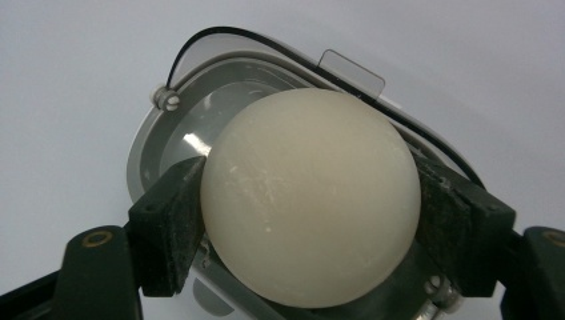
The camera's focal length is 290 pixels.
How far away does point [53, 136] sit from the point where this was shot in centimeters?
18.6

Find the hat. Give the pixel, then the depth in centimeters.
No hat in this image.

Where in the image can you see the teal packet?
Not in the image.

